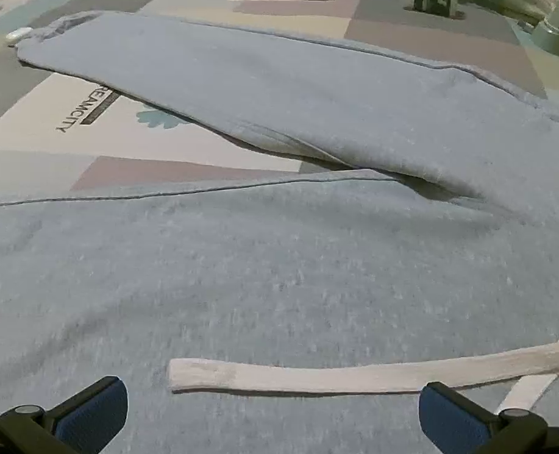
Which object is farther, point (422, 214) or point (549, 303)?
point (422, 214)

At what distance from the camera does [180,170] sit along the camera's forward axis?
0.34m

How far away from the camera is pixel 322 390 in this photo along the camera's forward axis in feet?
0.67

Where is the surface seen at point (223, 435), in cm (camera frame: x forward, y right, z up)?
(19.0, -2.6, -9.5)

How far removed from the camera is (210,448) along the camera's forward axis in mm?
186

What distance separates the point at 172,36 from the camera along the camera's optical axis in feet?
1.80

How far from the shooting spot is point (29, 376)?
0.690 ft

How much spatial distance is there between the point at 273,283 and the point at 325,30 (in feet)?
1.35

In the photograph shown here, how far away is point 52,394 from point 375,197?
22.7 cm

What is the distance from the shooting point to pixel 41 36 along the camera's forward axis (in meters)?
0.58

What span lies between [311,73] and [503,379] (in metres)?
0.35

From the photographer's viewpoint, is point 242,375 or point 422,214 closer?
point 242,375

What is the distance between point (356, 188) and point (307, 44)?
0.29m

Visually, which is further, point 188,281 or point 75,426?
point 188,281

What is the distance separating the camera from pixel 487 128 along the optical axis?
37.2cm

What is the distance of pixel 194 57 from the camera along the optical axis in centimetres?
49.3

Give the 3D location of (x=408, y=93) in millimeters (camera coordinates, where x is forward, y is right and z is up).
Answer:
(410, 122, 130)
